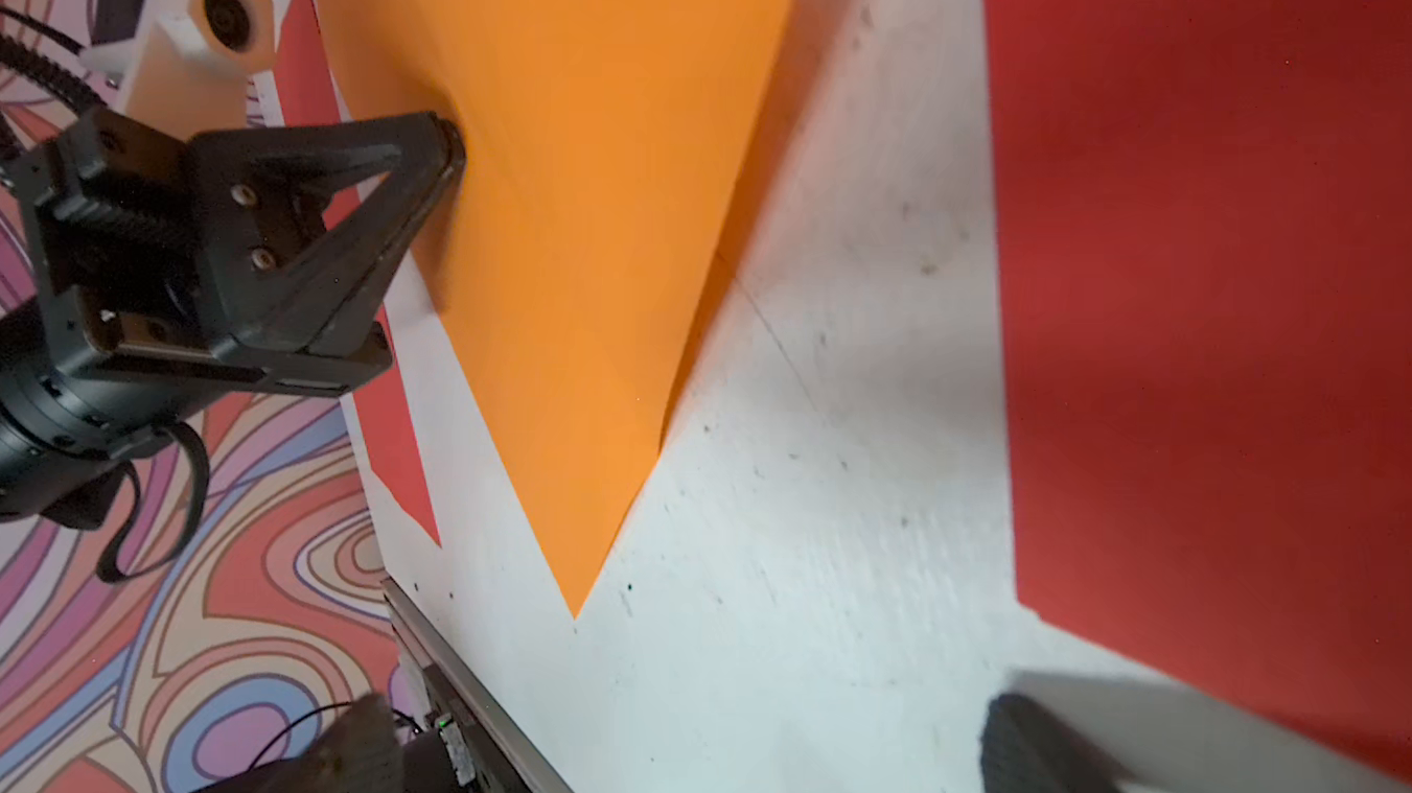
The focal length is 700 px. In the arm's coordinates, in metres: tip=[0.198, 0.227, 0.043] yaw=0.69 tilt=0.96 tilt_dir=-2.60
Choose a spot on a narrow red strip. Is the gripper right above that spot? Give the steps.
Narrow red strip: at (1363, 197)
Going straight down, the gripper lands at: (880, 626)
Gap right in the picture ≈ 0.044 m
Gap up in the picture ≈ 0.070 m
Picture right, in the arm's axes = (cos(yaw), sin(yaw)) = (cos(0.69), sin(0.69)) = (0.771, 0.637)
Picture up, in the arm's axes = (-sin(yaw), cos(yaw)) = (-0.637, 0.771)
Move = gap right · picture right + gap up · picture up = 0.044 · (0.771, 0.637) + 0.070 · (-0.637, 0.771) = (-0.011, 0.082) m
Goal = tip + move = (0.198, 0.227) + (-0.011, 0.082) = (0.187, 0.309) m
Length of the move = √((-0.011)² + 0.082²) = 0.083 m
Lined up (within 0.02 m)? 0.083 ≥ 0.02, so no
